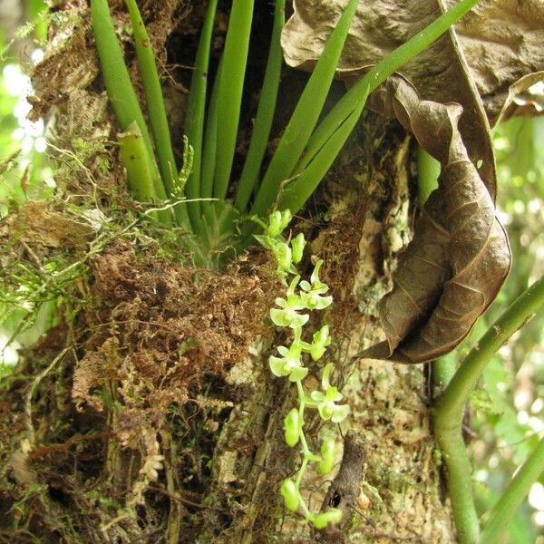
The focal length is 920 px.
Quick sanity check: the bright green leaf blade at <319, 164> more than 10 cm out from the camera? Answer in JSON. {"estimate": true}
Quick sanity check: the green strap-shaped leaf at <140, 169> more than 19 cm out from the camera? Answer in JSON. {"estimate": true}
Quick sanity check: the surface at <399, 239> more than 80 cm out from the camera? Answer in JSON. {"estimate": false}
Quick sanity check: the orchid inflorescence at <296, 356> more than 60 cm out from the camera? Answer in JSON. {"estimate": false}
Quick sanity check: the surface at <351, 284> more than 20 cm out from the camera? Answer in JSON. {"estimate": true}
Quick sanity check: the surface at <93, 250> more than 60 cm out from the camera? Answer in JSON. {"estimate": false}
